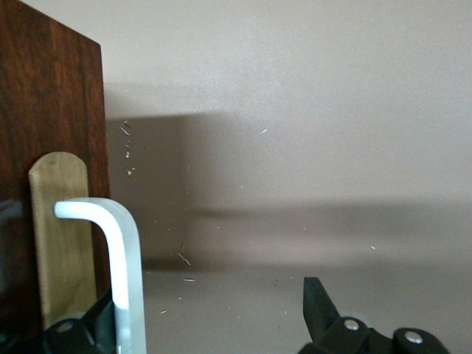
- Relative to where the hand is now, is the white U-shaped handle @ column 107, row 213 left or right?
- Left.
